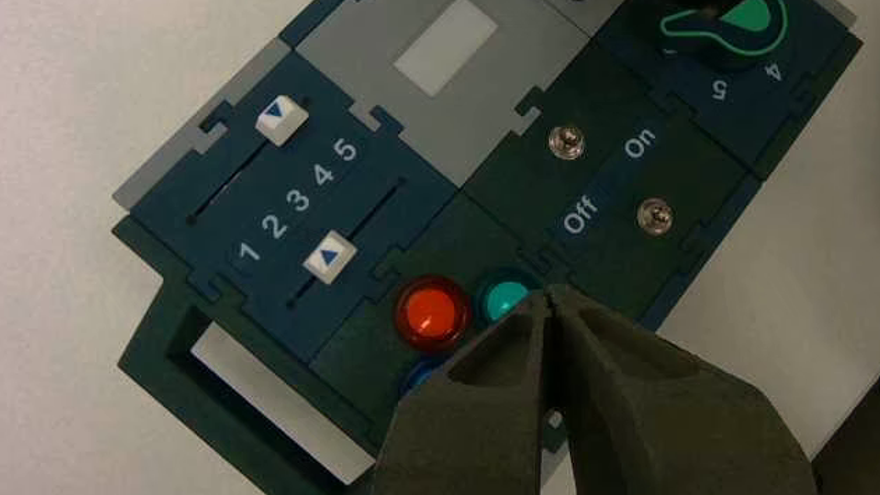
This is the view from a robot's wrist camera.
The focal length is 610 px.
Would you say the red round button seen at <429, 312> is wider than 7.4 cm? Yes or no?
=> no
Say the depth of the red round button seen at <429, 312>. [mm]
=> 254 mm
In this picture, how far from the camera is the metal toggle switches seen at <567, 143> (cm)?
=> 28.4 cm
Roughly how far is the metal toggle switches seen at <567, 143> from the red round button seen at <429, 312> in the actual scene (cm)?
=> 10.1 cm
